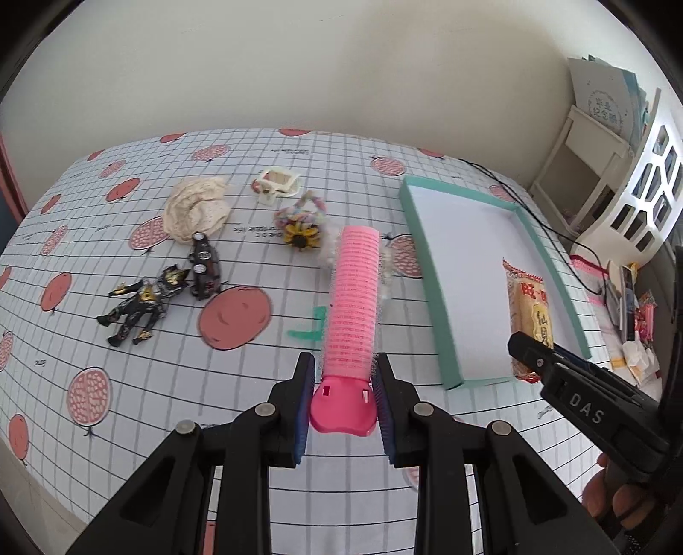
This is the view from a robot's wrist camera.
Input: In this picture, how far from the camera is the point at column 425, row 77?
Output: 15 inches
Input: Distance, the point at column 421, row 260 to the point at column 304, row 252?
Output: 5 inches
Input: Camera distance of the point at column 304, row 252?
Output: 10 inches
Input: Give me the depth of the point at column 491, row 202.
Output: 15 inches
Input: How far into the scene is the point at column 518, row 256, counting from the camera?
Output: 12 inches
